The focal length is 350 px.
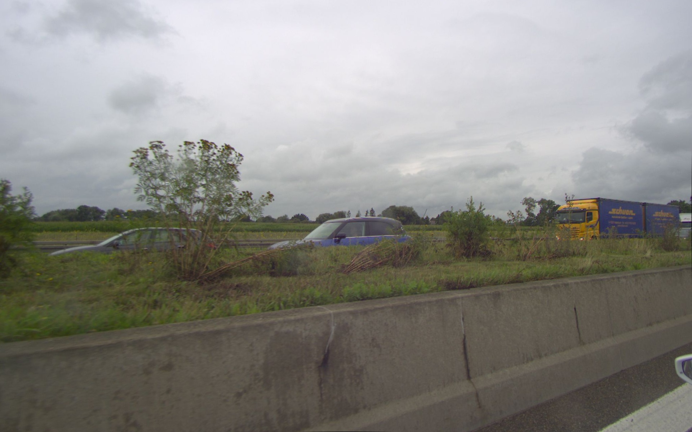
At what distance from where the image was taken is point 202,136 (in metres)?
3.54

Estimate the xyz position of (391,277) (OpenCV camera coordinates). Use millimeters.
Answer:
(418, 555, 3466)

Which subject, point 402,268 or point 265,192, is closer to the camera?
point 265,192

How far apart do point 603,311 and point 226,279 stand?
3950 mm

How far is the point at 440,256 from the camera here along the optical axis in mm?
5240

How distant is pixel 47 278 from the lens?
3193 mm

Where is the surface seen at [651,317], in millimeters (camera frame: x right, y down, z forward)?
(3661, 1156, 4297)

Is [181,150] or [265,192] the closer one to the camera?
[181,150]

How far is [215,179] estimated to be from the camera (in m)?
3.71

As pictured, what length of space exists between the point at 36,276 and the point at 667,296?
284 inches

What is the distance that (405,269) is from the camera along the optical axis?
14.1 ft

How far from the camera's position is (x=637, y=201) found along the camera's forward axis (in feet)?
108

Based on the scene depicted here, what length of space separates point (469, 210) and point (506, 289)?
9.07 feet

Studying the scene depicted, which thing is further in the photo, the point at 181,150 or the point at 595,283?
the point at 595,283

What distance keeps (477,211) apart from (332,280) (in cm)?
310

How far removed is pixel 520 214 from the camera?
664cm

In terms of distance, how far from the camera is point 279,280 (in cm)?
322

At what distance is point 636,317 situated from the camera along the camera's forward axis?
415 centimetres

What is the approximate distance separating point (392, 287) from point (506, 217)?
15.2 feet

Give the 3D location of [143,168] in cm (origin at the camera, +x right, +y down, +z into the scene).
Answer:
(-198, -47, 344)

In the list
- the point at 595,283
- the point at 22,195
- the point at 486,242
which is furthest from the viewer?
the point at 486,242

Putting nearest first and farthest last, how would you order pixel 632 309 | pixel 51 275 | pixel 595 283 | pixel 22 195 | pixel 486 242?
pixel 22 195
pixel 51 275
pixel 595 283
pixel 632 309
pixel 486 242

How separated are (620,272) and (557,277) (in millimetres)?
1182
